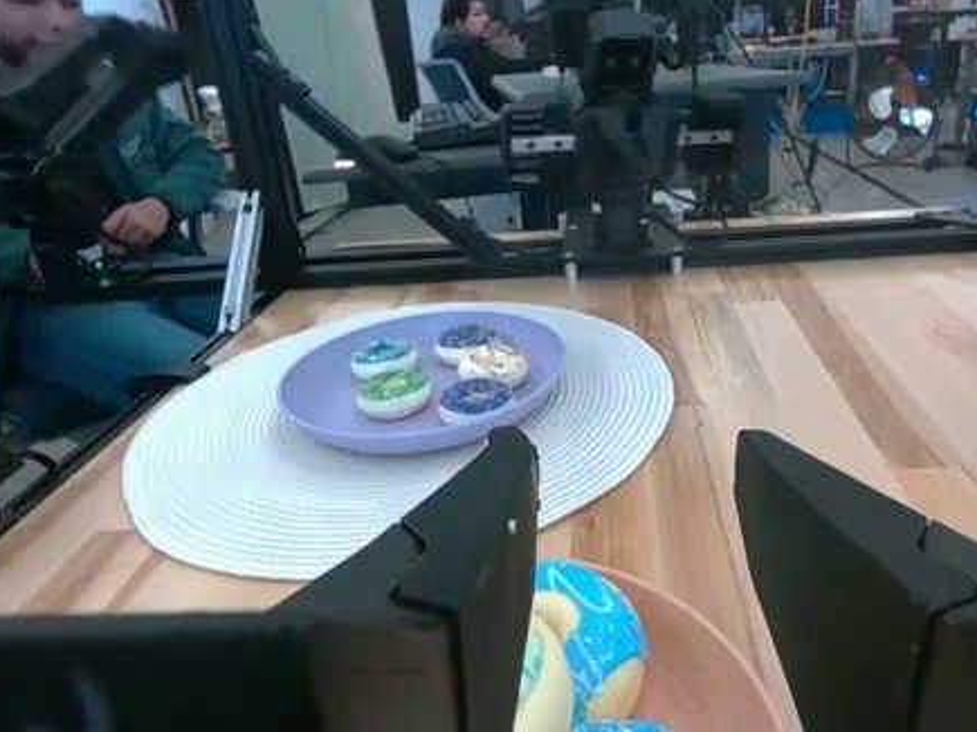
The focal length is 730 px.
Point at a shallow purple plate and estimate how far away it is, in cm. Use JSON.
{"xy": [313, 394], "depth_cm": 49.7}
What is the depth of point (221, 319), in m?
0.664
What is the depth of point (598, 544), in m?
0.357
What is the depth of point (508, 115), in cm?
52.4
